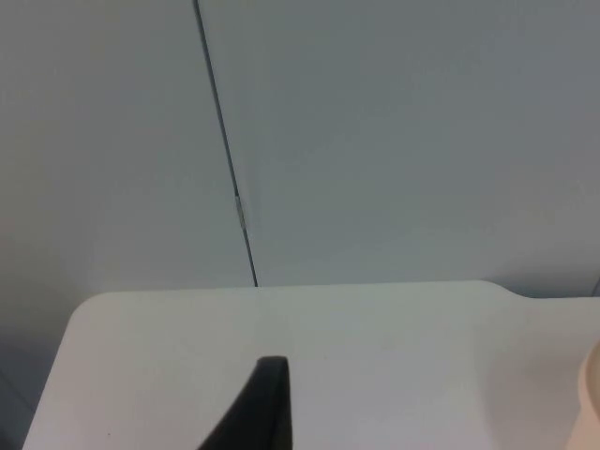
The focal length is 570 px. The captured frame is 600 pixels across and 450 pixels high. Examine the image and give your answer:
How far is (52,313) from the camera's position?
0.723 metres

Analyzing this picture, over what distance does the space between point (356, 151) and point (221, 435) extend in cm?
46.1

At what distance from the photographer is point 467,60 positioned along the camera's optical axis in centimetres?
46.2

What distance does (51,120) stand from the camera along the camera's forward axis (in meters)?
0.510

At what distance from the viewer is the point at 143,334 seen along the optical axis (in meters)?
0.637

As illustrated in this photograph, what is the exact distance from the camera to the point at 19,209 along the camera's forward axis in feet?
1.940

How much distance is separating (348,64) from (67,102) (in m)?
0.241

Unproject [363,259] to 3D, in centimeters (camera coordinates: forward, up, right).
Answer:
(63.9, -2.7, 6.6)

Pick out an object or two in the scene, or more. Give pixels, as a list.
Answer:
- cream box (591, 404)

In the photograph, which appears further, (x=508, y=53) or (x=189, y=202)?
(x=189, y=202)

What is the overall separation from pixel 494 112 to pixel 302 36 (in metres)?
0.178

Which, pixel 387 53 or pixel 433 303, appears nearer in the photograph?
pixel 387 53

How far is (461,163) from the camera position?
1.767 feet

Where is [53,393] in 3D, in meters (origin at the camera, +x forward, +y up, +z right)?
(0.588, -0.160, -0.253)

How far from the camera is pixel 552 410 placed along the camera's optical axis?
1.784 ft

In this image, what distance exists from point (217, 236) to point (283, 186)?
10.5 cm

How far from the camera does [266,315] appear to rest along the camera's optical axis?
2.117 ft
